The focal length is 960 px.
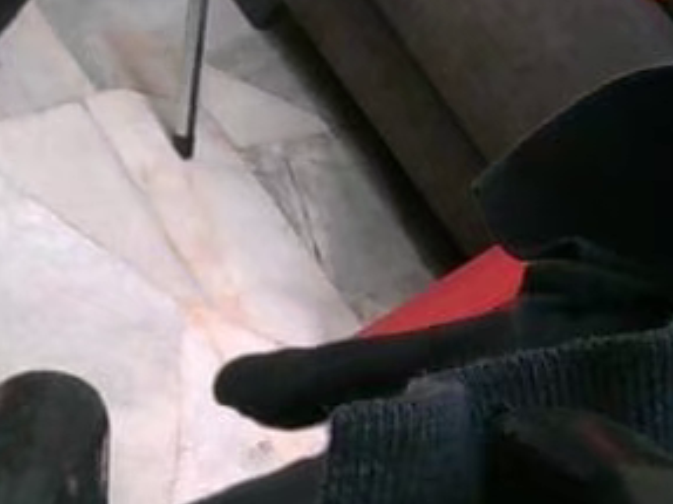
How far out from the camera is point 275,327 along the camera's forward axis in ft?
4.145

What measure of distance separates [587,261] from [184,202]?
105.9 centimetres

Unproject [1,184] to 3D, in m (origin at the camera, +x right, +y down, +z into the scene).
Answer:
(-0.388, -0.079, 1.081)

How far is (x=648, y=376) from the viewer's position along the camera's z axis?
0.111 meters

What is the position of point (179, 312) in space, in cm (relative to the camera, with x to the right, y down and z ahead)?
(-19.1, 7.6, 115.5)

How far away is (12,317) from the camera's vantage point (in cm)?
97.5

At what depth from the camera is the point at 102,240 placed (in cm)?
113.9

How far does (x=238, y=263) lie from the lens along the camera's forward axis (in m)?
1.288

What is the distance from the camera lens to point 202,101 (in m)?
1.466

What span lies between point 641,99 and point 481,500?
0.205m

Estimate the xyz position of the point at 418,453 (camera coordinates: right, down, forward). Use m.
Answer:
(0.008, 0.019, 0.091)

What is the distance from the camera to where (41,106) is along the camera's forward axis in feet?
3.971

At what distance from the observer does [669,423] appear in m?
0.113

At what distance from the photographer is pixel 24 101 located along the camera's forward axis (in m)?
1.195
